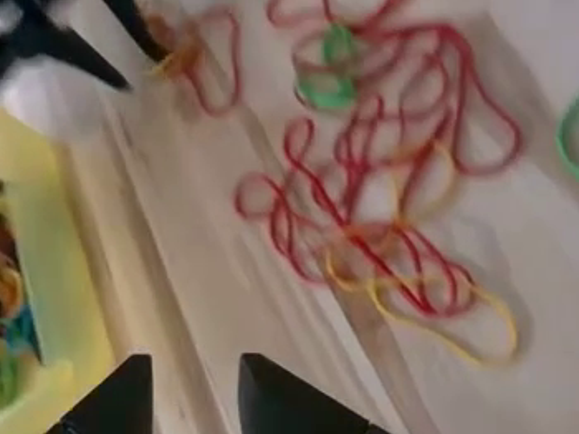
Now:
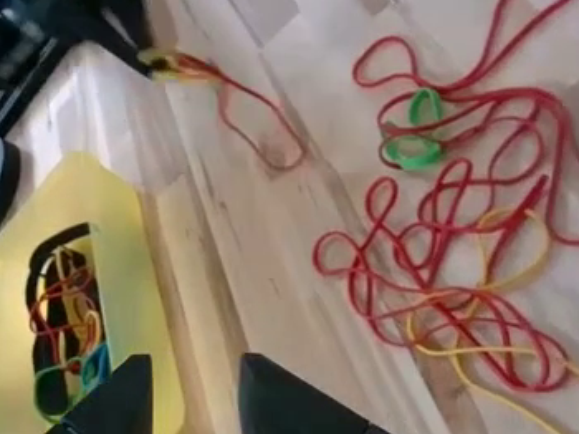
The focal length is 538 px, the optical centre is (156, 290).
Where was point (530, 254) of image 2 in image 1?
[438, 185]
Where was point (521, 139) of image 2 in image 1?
[427, 74]
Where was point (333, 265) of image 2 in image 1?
[254, 208]
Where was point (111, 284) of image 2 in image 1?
[31, 242]
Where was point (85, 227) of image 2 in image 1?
out of view
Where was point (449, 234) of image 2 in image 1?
[363, 170]
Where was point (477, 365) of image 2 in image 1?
[393, 296]
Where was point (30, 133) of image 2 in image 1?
out of view
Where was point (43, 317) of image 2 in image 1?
out of view
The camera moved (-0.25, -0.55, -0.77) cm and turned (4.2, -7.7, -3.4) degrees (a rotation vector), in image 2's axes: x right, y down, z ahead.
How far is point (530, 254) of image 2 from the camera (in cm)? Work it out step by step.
Same point in image 1: (438, 185)
Lens distortion: small
Corrected for the turn = (438, 185) rotated by (-4.2, 7.7, 3.4) degrees = (539, 239)
Disparity in y = 239 - 254 = -15 px
Pixels from centre = 239 - 290 = -51 px
Depth = (focal length × move down - pixels from centre × move ahead) / disparity = (538 × (-0.55) - (-51) × (-0.77)) / (-15) = (-295.9 - 39.27) / (-15) = -335.17 / (-15) = 22.3 cm
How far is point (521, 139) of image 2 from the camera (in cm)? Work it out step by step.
Same point in image 1: (427, 74)
Lens distortion: small
Corrected for the turn = (427, 74) rotated by (-4.2, 7.7, 3.4) degrees = (528, 122)
Disparity in y = 122 - 139 = -17 px
Pixels from centre = 122 - 290 = -168 px
Depth = (focal length × move down - pixels from centre × move ahead) / disparity = (538 × (-0.55) - (-168) × (-0.77)) / (-17) = (-295.9 - 129.36) / (-17) = -425.26 / (-17) = 25.0 cm
